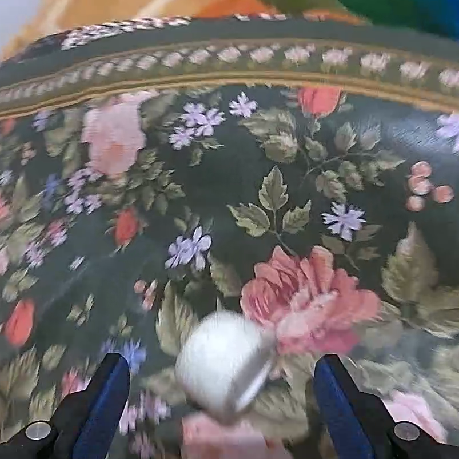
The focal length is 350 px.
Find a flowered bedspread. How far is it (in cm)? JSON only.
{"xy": [458, 219], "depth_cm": 11.1}
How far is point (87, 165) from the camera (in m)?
0.208
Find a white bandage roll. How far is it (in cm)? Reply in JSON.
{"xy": [227, 359], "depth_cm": 12.0}
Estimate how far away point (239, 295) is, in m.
0.156
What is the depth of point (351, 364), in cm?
13.1
